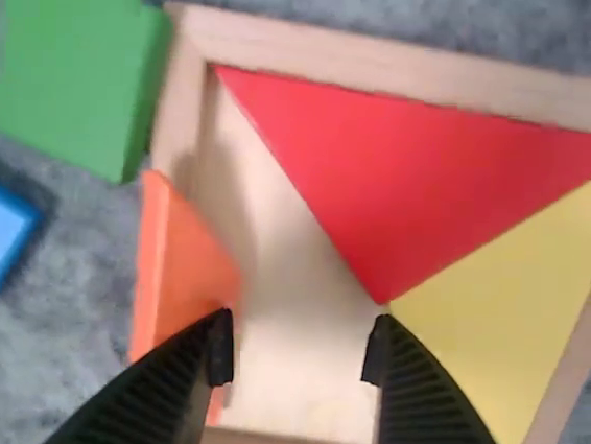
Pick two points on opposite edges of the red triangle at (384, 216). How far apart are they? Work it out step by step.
Real size ≈ 4.8 cm
Opposite edges: (370, 293), (406, 99)
Apparent size = sqrt((406 - 370)^2 + (293 - 99)^2) = 197 px
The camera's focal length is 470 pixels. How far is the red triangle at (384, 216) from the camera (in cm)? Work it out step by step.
Depth = focal length * real size / apparent size = 470 * 4.8 / 197 = 11.5 cm
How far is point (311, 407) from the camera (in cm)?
14.1
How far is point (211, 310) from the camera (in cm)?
12.3
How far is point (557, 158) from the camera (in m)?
0.110
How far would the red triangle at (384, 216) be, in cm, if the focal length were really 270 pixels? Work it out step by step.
Depth = focal length * real size / apparent size = 270 * 4.8 / 197 = 6.6 cm
